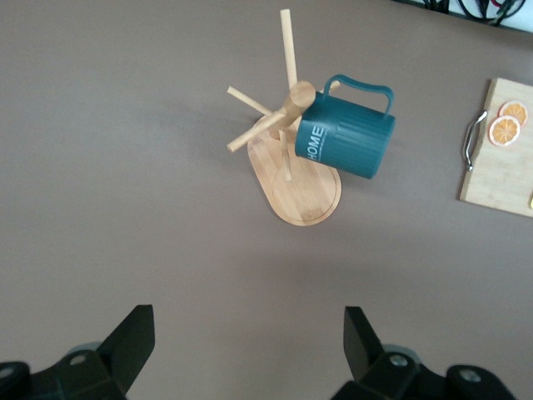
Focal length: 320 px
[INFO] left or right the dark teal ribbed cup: Right
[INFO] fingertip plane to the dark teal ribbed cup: 0.200 metres
